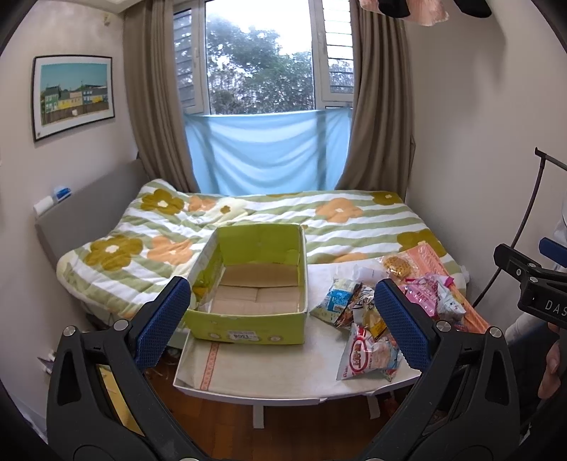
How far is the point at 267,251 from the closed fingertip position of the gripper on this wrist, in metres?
0.511

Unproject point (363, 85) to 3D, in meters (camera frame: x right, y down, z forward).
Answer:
(0.542, -0.877, 1.193)

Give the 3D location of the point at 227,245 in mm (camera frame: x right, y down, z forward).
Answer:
(-158, 81, 616)

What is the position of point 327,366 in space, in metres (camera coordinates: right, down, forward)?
(0.090, 0.293, 0.349)

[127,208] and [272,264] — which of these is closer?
[272,264]

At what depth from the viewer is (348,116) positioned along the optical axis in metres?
1.516

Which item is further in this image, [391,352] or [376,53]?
[376,53]

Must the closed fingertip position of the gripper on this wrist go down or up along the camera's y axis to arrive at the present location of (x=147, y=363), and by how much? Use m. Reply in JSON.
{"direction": "down", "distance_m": 0.024}

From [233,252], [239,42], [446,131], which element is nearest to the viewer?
[233,252]

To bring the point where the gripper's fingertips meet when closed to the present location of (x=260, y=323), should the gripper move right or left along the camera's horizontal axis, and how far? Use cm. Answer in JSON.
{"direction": "left", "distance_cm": 3.8}

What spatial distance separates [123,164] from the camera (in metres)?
1.290

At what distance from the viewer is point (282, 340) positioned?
1.248ft

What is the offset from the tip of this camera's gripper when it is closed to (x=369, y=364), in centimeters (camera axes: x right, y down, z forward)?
(15.2, 22.0, 16.1)

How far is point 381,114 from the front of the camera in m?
1.306

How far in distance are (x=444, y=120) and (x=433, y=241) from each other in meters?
0.705

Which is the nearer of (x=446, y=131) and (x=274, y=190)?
(x=446, y=131)

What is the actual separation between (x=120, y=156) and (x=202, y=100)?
30.42 inches

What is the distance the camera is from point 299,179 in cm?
177.5

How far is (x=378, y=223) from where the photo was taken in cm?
112.8

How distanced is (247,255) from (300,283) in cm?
20.9

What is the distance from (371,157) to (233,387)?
160.8 cm

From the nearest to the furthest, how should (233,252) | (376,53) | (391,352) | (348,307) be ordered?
(391,352)
(348,307)
(233,252)
(376,53)

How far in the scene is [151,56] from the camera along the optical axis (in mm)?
1039

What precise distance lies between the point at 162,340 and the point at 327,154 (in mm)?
1747

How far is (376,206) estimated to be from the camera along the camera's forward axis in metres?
1.291

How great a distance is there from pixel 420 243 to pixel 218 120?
160.9cm

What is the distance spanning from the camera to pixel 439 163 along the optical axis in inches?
40.88
